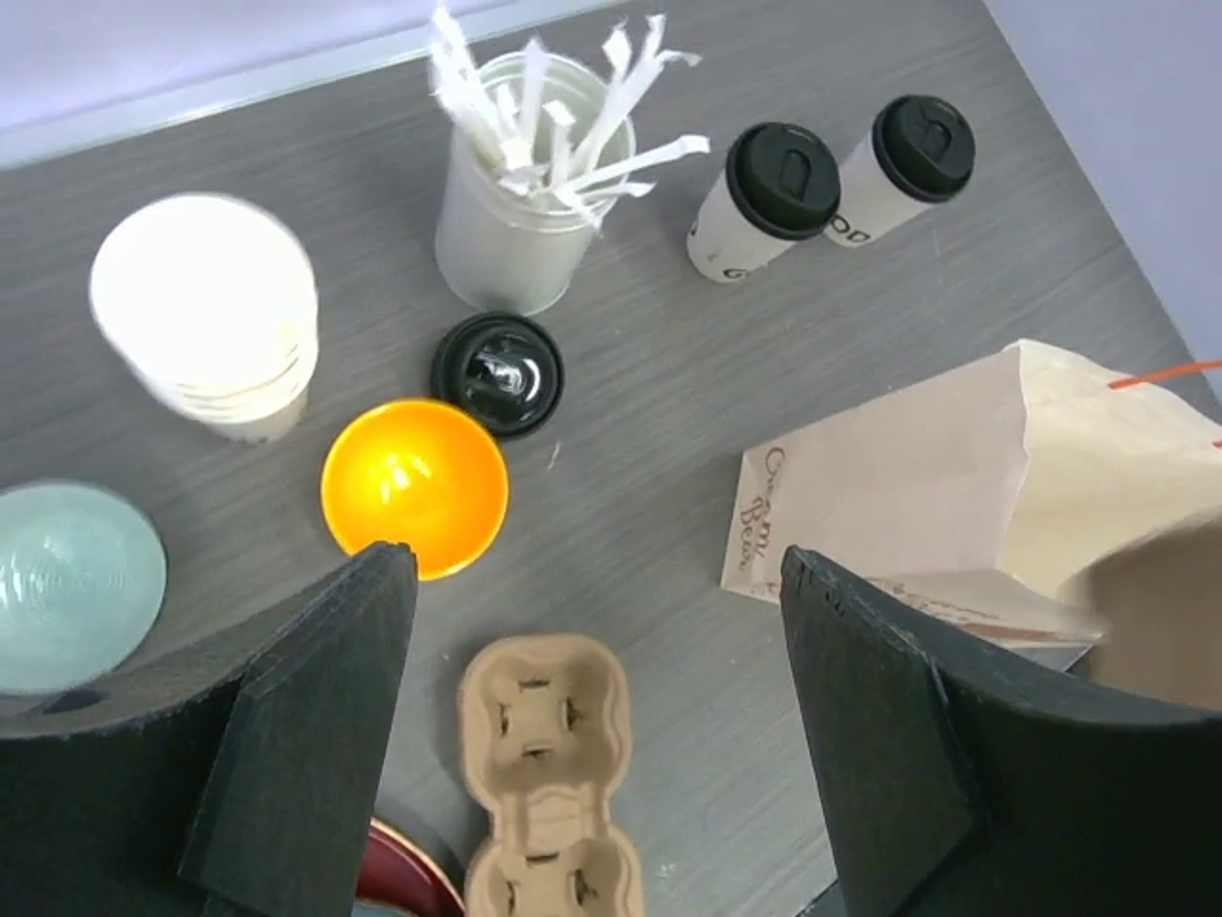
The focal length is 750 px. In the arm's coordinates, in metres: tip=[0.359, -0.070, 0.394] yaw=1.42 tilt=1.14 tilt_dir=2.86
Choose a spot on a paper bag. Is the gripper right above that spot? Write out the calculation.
Paper bag: pixel (898, 497)
Where the gripper would land: (448, 622)
Gap right in the image: about 0.216 m
Gap up in the image: about 0.059 m
Image right, in the arm's axes = (cos(yaw), sin(yaw)) = (cos(1.42), sin(1.42)) = (0.150, 0.989)
Image up, in the arm's axes = (-sin(yaw), cos(yaw)) = (-0.989, 0.150)
Move = gap right * image right + gap up * image up = 0.216 * (0.150, 0.989) + 0.059 * (-0.989, 0.150) = (-0.026, 0.222) m
Goal = tip + move = (0.359, -0.070) + (-0.026, 0.222) = (0.333, 0.152) m
Length of the move = sqrt((-0.026)^2 + 0.222^2) = 0.224 m
Lined up (within 0.02 m)? 0.224 >= 0.02, so no
